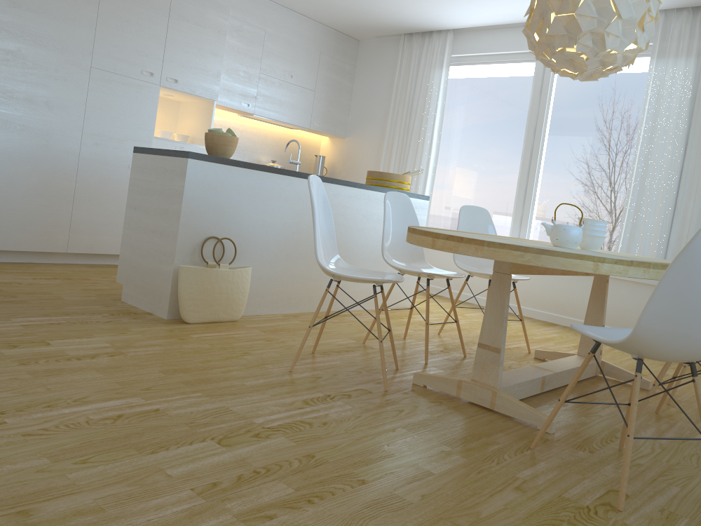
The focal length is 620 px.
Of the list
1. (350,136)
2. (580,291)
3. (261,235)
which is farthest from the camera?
(350,136)

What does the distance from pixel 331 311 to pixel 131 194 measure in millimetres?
1607

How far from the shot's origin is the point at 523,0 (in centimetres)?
513

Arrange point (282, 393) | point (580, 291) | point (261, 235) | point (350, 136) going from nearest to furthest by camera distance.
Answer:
point (282, 393), point (261, 235), point (580, 291), point (350, 136)

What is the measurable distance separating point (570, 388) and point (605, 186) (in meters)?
3.64

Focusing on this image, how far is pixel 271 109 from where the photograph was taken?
6.34 m

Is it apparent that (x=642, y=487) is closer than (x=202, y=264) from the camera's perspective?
Yes

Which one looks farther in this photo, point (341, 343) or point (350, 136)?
point (350, 136)

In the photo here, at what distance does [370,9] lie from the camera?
5934mm

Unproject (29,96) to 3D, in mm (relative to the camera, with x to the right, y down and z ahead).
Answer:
(-2318, -1202, 4406)

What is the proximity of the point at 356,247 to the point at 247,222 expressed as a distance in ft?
3.50

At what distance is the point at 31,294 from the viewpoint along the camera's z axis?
3621 millimetres

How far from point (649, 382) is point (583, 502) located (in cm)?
185

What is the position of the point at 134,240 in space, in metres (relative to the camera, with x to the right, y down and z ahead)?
(-1.31, -0.14, 3.75)

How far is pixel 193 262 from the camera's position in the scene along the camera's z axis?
3566 mm

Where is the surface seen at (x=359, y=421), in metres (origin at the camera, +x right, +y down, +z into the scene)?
(0.03, 0.58, 2.33)

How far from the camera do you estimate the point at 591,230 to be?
3101 millimetres

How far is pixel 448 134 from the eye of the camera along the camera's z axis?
21.1 ft

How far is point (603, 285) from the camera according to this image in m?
3.63

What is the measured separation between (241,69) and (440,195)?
239 centimetres

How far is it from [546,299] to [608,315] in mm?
549

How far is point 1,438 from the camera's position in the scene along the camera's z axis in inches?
69.3

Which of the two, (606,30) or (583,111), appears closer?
(606,30)
